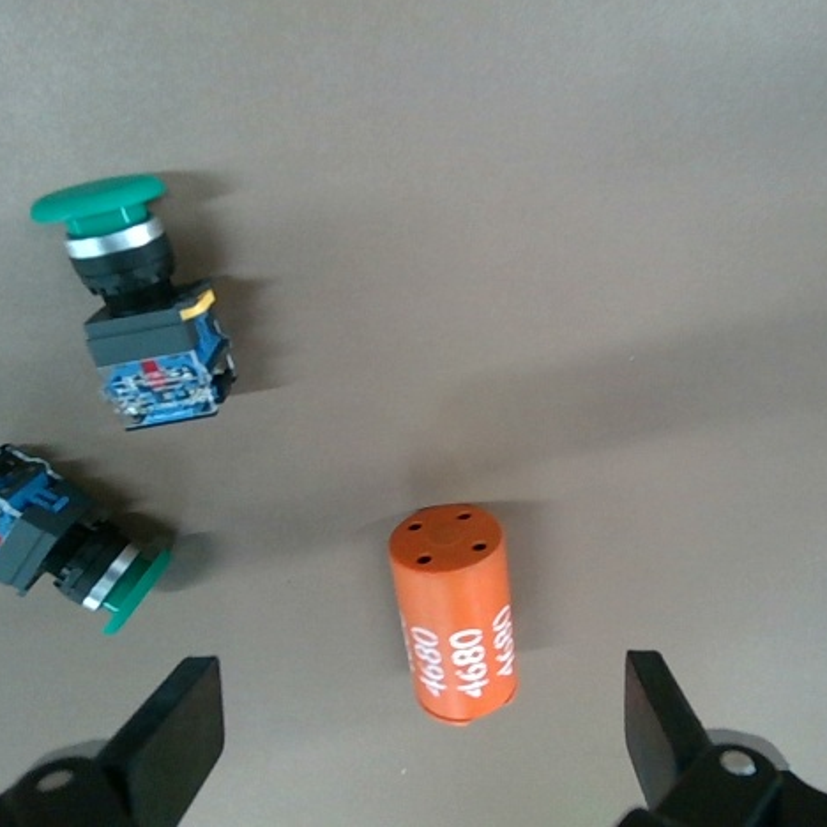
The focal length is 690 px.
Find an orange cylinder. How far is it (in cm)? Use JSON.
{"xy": [447, 548], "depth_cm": 25.8}
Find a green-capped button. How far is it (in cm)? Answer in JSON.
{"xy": [101, 207], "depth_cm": 19.9}
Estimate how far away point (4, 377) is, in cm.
25.1
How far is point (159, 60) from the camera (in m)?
0.209
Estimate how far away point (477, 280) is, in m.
0.243
